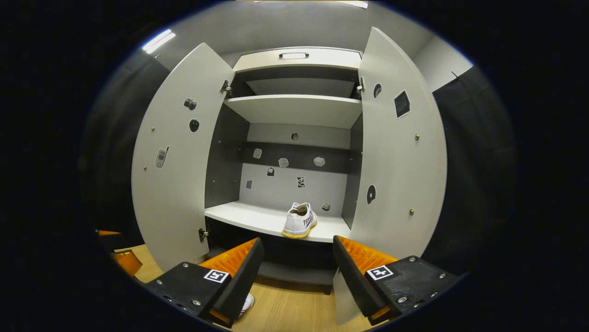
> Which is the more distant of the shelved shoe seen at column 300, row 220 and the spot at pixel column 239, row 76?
the spot at pixel column 239, row 76
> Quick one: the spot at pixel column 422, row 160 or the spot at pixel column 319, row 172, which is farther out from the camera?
the spot at pixel column 319, row 172
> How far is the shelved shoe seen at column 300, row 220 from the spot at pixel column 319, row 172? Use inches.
around 14.7 inches
